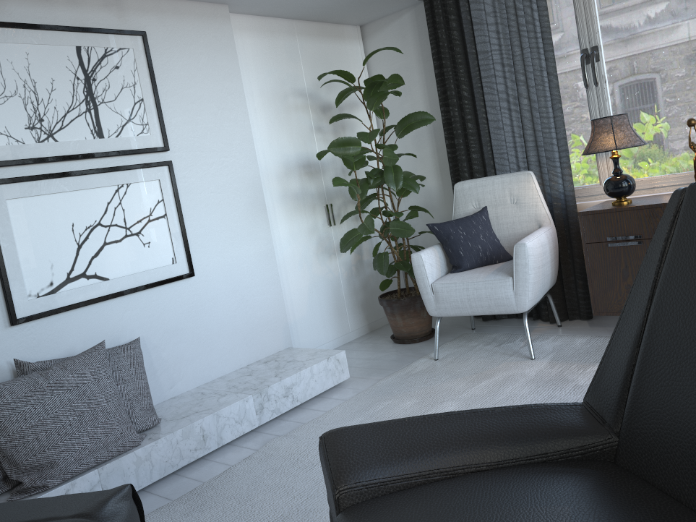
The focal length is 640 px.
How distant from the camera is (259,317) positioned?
316 centimetres

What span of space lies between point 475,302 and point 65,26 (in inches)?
82.2

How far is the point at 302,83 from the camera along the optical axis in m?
3.61

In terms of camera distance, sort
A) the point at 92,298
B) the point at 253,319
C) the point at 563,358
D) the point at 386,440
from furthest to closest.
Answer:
the point at 253,319 > the point at 563,358 > the point at 92,298 > the point at 386,440

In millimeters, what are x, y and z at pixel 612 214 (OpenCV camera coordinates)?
(1151, -203, 2786)

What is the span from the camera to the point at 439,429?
1.26m

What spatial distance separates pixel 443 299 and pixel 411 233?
43 centimetres

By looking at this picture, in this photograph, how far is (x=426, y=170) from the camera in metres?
3.94

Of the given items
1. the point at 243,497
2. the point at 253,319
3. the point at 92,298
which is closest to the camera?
the point at 243,497

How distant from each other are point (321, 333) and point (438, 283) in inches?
34.0

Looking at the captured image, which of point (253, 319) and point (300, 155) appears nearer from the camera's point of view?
point (253, 319)

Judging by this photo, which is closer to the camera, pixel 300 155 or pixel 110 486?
pixel 110 486

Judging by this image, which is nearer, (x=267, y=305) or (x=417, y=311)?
(x=267, y=305)

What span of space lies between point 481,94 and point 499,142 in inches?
11.1

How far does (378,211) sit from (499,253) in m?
0.83

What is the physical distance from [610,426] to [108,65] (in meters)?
2.32

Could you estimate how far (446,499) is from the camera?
43.8 inches

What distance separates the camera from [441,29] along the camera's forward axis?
3.50m

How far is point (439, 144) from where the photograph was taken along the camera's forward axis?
3.84 m

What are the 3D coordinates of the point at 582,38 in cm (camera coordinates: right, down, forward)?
(118, -111, 317)

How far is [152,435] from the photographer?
2.34 m

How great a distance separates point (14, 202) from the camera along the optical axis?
2305 millimetres

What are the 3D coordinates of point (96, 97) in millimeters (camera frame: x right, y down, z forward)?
(-1015, -660, 2556)
